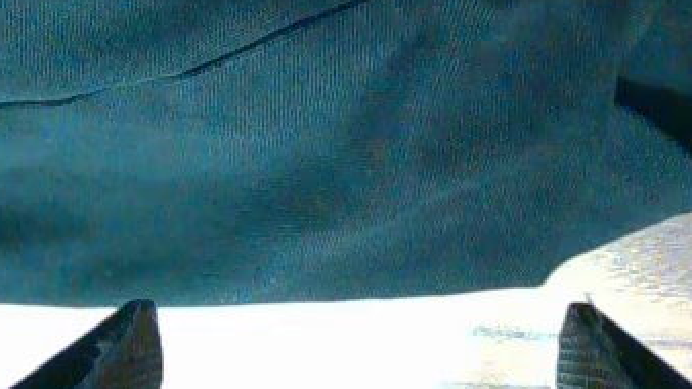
* **the black garment @ (209,25) offset from gripper (L/R):** Left by 3.3 cm
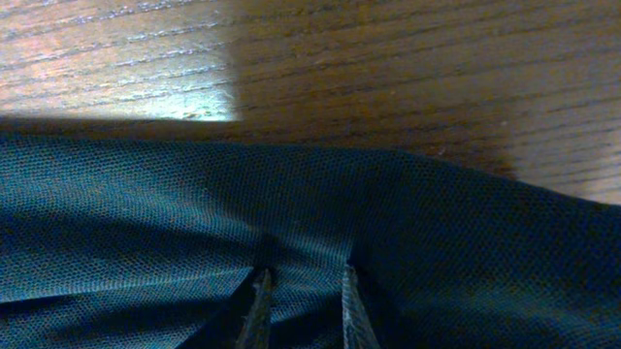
* **the fabric @ (143,222) offset from gripper (L/R):** Left by 4.6 cm
